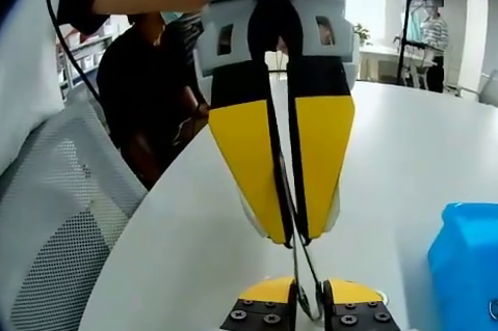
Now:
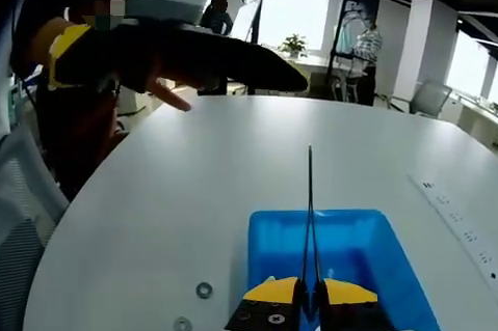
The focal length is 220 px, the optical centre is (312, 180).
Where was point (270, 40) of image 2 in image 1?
hidden
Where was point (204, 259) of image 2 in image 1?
[366, 262]
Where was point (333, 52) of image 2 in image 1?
[403, 41]
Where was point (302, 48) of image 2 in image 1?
[367, 36]
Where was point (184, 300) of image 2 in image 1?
hidden
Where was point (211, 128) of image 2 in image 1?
hidden
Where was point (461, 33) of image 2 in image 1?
out of view
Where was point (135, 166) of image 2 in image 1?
hidden
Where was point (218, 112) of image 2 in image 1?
hidden
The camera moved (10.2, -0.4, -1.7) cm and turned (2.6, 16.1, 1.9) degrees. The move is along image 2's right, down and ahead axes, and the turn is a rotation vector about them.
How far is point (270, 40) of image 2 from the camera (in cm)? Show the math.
Match in image 1: hidden, so can't triangulate
Depth by eye ≈ 340.4 cm
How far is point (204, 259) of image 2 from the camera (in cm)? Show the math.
Match in image 1: (366, 262)
Lens distortion: too large to triangulate
Depth by eye ≈ 18.3 cm
